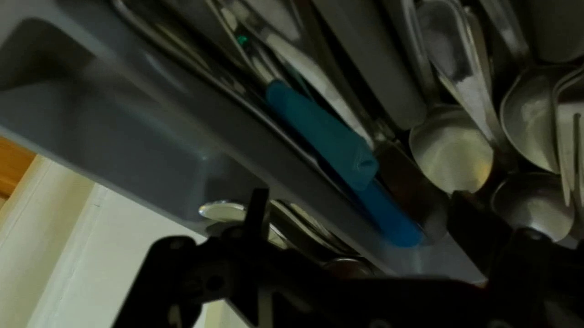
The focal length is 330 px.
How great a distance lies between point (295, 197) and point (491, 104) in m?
0.104

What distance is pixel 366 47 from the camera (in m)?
0.105

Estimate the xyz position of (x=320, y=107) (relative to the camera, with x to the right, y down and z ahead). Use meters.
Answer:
(0.011, -0.025, 0.144)

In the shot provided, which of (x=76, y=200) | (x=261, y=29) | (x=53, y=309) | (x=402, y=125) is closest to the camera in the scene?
(x=261, y=29)

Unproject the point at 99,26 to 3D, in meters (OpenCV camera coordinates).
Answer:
(-0.059, -0.042, 0.102)

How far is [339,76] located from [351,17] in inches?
1.33

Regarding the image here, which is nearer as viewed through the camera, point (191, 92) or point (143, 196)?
point (191, 92)

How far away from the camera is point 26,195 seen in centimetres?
116.7

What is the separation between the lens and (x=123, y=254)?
1355 millimetres

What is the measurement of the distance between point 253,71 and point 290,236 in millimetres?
110

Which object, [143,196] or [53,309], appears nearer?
[143,196]

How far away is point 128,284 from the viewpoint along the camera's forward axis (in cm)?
133.7

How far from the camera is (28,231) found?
1.130 m

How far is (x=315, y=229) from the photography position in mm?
237

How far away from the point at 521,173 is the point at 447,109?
7.4 centimetres

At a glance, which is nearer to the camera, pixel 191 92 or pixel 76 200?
pixel 191 92

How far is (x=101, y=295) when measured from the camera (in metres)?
1.239

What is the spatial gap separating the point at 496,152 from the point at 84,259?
4.637 ft

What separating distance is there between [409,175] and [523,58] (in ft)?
0.258

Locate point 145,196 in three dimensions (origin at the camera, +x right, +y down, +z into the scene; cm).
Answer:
(-7.5, 1.6, 16.9)

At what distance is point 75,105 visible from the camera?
6.03 inches

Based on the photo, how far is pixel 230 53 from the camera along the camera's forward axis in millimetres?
129

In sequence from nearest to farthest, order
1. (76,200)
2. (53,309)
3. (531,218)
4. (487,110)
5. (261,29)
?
1. (261,29)
2. (487,110)
3. (531,218)
4. (53,309)
5. (76,200)
